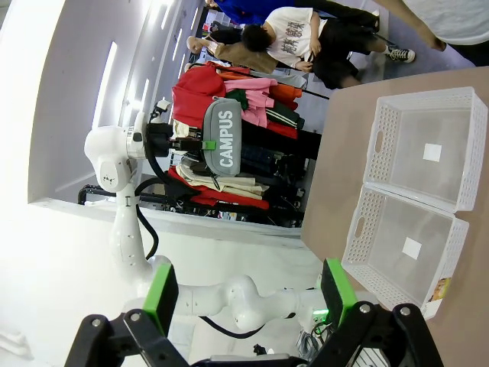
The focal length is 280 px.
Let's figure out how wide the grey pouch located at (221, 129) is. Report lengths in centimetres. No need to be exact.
Looks like 10 cm.
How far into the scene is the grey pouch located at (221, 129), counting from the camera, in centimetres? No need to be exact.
Maybe 71 cm.
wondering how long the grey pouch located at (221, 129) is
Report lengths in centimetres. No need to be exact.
21 cm.
